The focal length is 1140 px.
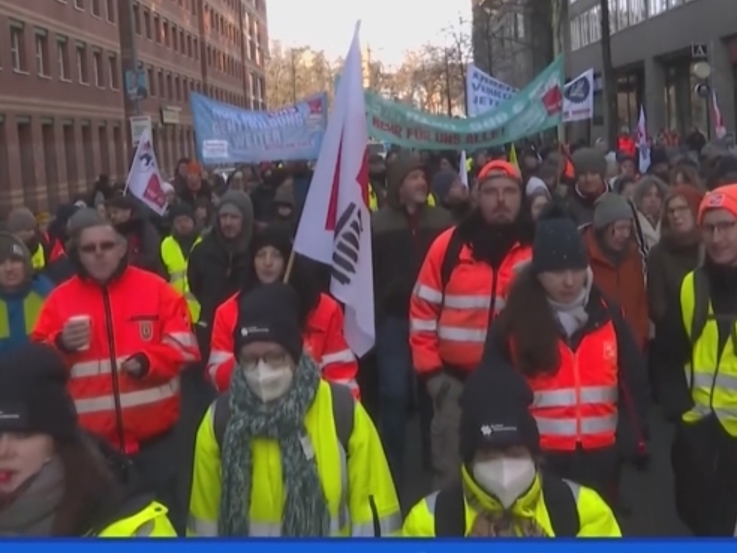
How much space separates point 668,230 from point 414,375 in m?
1.87

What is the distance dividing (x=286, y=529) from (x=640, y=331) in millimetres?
3697

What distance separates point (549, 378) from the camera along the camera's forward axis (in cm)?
435

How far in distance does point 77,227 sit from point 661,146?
16.3m

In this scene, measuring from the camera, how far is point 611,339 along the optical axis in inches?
174

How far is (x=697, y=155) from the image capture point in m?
17.6

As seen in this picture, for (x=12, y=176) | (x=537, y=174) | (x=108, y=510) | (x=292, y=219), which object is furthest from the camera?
(x=12, y=176)

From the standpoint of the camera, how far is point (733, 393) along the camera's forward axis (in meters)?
4.34

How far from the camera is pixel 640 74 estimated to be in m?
49.6

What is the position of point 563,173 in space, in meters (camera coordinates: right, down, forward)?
(2.23, -1.18, 13.05)

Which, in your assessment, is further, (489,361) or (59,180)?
(59,180)

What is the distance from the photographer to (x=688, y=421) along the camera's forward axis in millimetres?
4577

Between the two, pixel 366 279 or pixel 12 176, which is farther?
pixel 12 176

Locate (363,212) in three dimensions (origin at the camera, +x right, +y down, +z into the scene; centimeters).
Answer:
(-2, -27, 486)

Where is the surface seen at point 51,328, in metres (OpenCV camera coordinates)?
(-1.35, 0.22, 4.83)

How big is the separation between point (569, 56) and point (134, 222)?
54.2 meters

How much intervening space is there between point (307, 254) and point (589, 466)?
149 cm

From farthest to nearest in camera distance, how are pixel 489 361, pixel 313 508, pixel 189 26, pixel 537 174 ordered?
pixel 189 26, pixel 537 174, pixel 489 361, pixel 313 508

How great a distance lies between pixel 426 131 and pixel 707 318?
26.7 feet

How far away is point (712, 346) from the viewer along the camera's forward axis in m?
4.42

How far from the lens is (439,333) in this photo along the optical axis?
18.7 feet

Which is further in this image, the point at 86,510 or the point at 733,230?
the point at 733,230

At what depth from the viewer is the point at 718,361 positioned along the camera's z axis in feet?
14.4
